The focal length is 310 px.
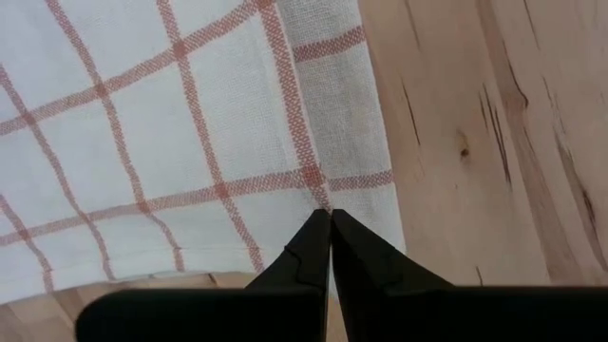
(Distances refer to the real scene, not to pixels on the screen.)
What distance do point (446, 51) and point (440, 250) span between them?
0.318 ft

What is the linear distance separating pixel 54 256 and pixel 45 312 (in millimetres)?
53

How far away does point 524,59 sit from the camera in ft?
0.416

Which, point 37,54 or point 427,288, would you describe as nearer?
point 427,288

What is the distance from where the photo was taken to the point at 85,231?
0.651 feet

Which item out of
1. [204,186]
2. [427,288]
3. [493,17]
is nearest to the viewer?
[427,288]

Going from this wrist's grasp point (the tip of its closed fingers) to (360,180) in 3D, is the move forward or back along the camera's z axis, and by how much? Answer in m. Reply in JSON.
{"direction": "forward", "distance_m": 0.040}

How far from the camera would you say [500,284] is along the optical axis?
15.9cm

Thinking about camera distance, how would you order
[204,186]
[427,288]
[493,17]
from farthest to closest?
[204,186], [493,17], [427,288]

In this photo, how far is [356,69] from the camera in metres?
0.137

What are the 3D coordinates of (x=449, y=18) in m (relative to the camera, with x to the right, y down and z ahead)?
(0.061, -0.064, 0.127)

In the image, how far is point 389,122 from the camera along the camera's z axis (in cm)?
14.4

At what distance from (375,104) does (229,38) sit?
0.243ft

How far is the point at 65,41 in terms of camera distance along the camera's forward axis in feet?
0.525

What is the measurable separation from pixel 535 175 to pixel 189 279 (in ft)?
0.648

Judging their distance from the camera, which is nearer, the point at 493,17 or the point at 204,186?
the point at 493,17

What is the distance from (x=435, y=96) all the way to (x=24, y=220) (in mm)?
263

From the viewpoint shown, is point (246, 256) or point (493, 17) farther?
point (246, 256)

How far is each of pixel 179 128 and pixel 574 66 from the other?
0.183 metres

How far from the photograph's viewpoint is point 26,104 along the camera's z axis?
0.176m

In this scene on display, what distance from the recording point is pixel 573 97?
128 mm

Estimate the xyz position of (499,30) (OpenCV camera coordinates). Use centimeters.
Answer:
(8.1, -5.8, 12.5)

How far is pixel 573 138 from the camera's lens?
0.133 meters

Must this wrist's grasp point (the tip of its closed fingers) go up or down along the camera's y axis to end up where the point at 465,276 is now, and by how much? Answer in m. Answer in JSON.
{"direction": "down", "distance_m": 0.037}

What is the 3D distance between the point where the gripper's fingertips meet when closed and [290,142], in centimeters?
5.4

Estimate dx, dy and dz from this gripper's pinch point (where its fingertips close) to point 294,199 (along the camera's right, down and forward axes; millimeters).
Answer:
(-14, -4, 47)

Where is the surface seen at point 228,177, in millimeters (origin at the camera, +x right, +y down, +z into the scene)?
(-39, 3, 163)
